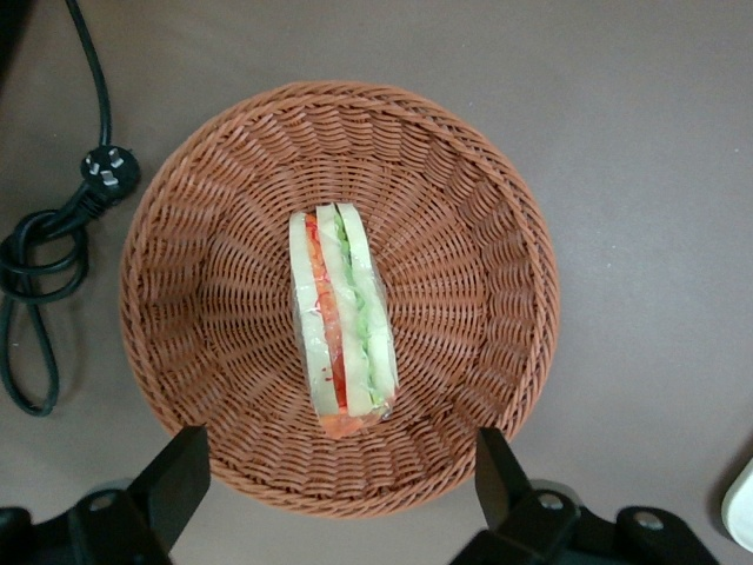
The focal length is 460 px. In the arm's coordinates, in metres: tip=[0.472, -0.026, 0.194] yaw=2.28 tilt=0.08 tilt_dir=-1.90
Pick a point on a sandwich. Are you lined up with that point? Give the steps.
Sandwich: at (342, 325)
Spot straight below the gripper: (360, 377)
Offset right in the picture: about -0.012 m
Offset up in the picture: about 0.023 m
Picture right, in the arm's axes = (cos(yaw), sin(yaw)) = (cos(2.28), sin(2.28)) = (-0.651, 0.759)
Picture up, in the arm's axes = (-sin(yaw), cos(yaw)) = (-0.759, -0.651)
Move = offset right * picture right + offset up * picture up = -0.012 * (-0.651, 0.759) + 0.023 * (-0.759, -0.651) = (-0.010, -0.024) m
New position = tip + move = (0.472, -0.026) + (-0.010, -0.024) = (0.462, -0.050) m
Distance to move = sqrt((-0.010)^2 + (-0.024)^2) = 0.026 m
Lined up (within 0.02 m)? 0.026 >= 0.02, so no
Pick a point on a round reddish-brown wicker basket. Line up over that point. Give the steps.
Round reddish-brown wicker basket: at (471, 212)
Spot straight below the gripper: (360, 377)
Offset right in the picture: about 0.071 m
Offset up in the picture: about 0.089 m
Picture right, in the arm's axes = (cos(yaw), sin(yaw)) = (cos(2.28), sin(2.28)) = (-0.651, 0.759)
Picture up, in the arm's axes = (-sin(yaw), cos(yaw)) = (-0.759, -0.651)
Move = offset right * picture right + offset up * picture up = 0.071 * (-0.651, 0.759) + 0.089 * (-0.759, -0.651) = (-0.114, -0.004) m
New position = tip + move = (0.472, -0.026) + (-0.114, -0.004) = (0.358, -0.030) m
Distance to move = sqrt((-0.114)^2 + (-0.004)^2) = 0.114 m
Lined up already (within 0.02 m)? 0.114 >= 0.02, so no
